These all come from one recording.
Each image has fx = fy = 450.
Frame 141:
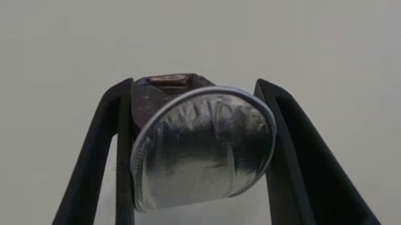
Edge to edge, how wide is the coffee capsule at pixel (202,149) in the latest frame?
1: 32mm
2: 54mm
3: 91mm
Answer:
1
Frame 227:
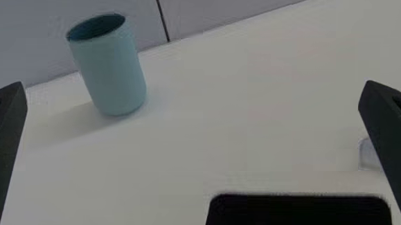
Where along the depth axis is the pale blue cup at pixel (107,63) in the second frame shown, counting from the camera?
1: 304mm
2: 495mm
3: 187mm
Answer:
2
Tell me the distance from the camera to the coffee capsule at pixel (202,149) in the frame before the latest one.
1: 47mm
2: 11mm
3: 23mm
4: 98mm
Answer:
4
